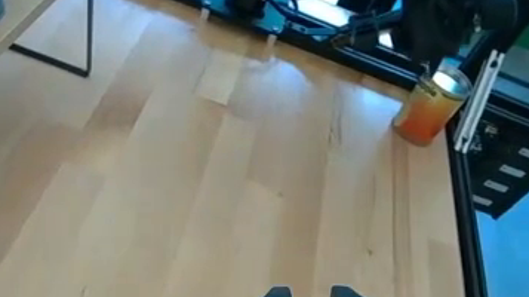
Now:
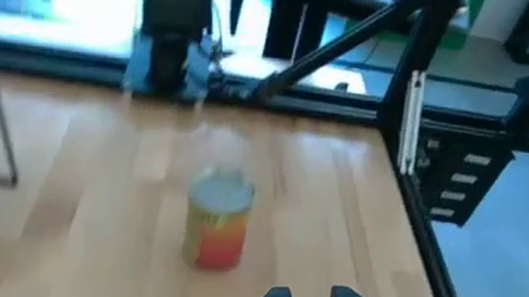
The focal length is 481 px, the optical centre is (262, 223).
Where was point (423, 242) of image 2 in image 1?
[462, 218]
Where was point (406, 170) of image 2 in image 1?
[461, 147]
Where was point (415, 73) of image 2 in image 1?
[494, 53]
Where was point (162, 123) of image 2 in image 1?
[233, 50]
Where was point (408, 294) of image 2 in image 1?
[439, 263]
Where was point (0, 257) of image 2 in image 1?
[65, 140]
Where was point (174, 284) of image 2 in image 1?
[222, 202]
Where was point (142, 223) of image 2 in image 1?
[201, 139]
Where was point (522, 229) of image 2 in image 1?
out of view
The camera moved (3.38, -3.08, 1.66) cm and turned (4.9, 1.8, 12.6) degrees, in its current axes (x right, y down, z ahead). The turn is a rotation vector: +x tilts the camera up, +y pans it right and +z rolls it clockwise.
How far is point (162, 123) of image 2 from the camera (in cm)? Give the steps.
Match in image 1: (233, 50)
Lens distortion: small
With the camera's turn undone = (233, 50) rotated by (-4.9, -1.8, -12.6) degrees = (187, 106)
Parallax in x = 187 − 162 = 25 px
Pixels from centre = 187 − 262 = -75 px
Depth = (focal length × move right − pixels from centre × move ahead) / parallax = (481 × 3.38 − (-75) × 1.66) / 25 = (1625.78 − (-124.5)) / 25 = 1750.28 / 25 = 70.0 cm
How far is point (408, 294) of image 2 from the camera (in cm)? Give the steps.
Match in image 1: (439, 263)
Lens distortion: small
With the camera's turn undone = (439, 263) rotated by (-4.9, -1.8, -12.6) degrees = (432, 266)
Parallax in y = 266 − 294 = -28 px
Pixels from centre = 266 − 223 = 43 px
Depth = (focal length × move down − pixels from centre × move ahead) / parallax = (481 × (-3.08) − 43 × 1.66) / (-28) = (-1481.48 − 71.38) / (-28) = -1552.86 / (-28) = 55.5 cm
